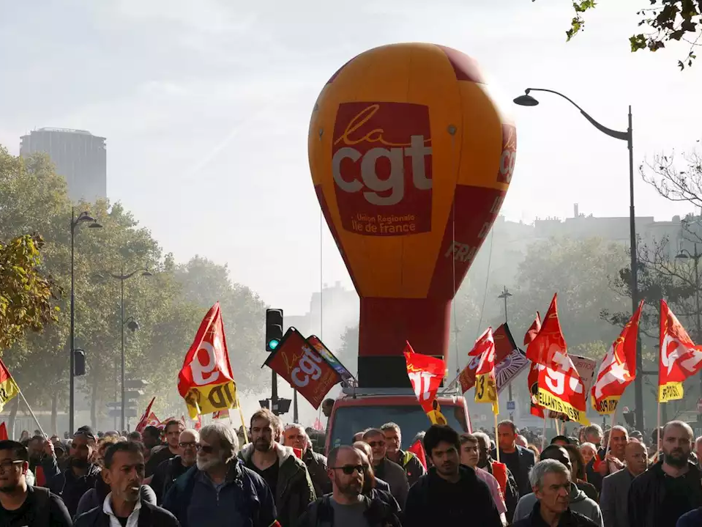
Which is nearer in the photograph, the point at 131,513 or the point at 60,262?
the point at 131,513

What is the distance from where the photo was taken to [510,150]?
25280mm

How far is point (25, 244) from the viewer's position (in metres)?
23.1

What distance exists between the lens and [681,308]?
2328 inches

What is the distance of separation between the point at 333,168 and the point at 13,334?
6075mm

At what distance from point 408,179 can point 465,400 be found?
6.82m

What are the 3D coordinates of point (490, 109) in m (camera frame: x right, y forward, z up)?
(2.33, 24.47, 2.58)

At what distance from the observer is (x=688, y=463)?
34.3 feet

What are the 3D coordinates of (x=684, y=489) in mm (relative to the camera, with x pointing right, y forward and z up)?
(2362, 10355, -1601)

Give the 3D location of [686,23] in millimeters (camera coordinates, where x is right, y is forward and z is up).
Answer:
(2327, 10159, 1667)

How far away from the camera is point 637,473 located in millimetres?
11399

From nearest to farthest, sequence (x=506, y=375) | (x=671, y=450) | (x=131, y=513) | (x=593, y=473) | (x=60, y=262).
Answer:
(x=131, y=513)
(x=671, y=450)
(x=593, y=473)
(x=506, y=375)
(x=60, y=262)

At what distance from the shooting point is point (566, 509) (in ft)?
25.3

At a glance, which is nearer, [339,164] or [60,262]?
[339,164]

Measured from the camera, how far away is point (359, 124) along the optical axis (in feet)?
78.3

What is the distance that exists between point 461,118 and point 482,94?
0.70 metres

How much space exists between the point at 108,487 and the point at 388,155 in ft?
44.3

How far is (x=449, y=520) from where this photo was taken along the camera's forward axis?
8.55m

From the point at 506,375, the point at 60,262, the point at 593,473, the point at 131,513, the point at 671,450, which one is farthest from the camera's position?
the point at 60,262

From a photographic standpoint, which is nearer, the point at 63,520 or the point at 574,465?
the point at 63,520

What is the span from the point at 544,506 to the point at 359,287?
16.8 m

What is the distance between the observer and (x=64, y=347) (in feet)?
233

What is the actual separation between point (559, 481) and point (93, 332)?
7113 centimetres
